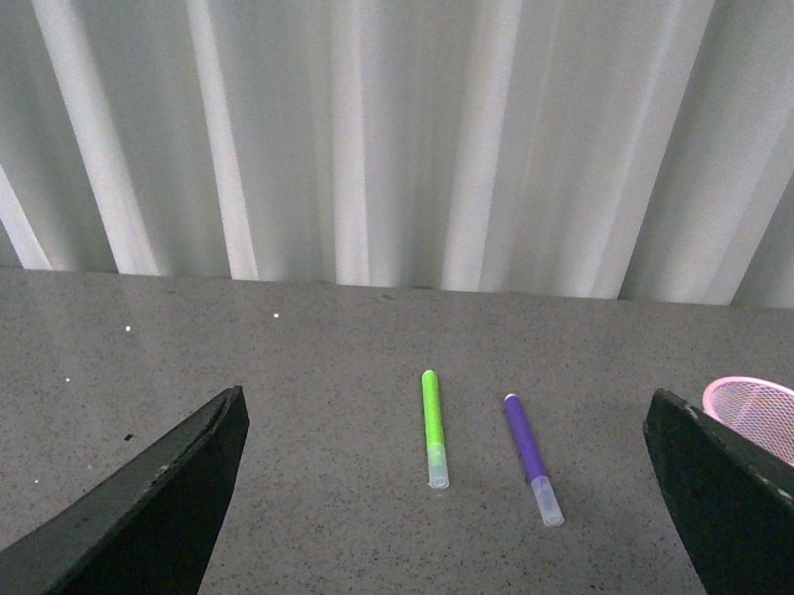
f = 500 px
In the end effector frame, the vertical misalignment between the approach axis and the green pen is two hundred forty-nine millimetres down.
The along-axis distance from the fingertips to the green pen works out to two hundred fifty-three millimetres.
